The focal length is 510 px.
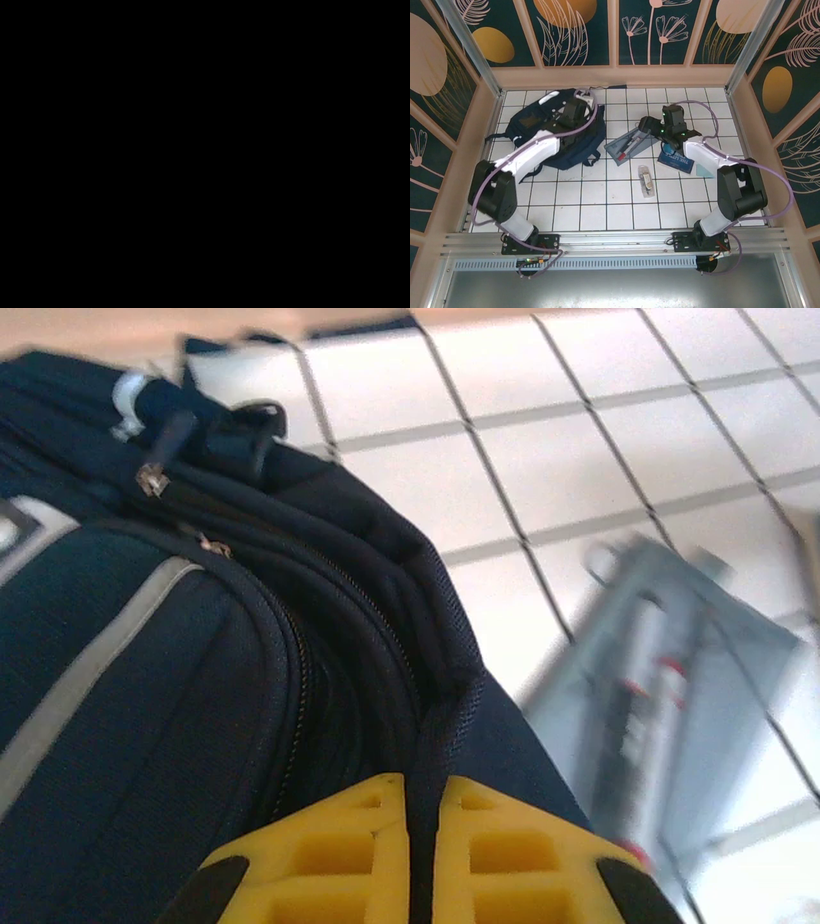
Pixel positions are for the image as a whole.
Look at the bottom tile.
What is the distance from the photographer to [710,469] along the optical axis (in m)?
0.37

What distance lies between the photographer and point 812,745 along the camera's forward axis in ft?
0.97

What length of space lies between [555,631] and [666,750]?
3.55 inches

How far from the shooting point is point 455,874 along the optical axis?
0.06 meters

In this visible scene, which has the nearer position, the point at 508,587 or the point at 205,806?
the point at 205,806

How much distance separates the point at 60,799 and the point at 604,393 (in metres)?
0.42

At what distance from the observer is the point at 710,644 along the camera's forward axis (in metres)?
0.31

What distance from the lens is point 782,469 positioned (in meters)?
0.38

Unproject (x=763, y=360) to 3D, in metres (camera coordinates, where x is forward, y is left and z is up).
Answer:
(0.433, -0.308, 0.223)

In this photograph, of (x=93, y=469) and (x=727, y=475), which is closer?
(x=93, y=469)

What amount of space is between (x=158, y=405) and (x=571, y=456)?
0.27 m

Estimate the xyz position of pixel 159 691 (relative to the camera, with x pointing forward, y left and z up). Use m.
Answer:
(0.169, 0.083, -0.024)

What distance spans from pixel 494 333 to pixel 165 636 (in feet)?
1.18

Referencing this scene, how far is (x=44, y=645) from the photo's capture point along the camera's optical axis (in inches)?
6.78

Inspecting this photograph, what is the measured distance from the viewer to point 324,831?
71mm

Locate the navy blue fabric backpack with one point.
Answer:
(193,693)

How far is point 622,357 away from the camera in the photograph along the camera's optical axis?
0.41 meters
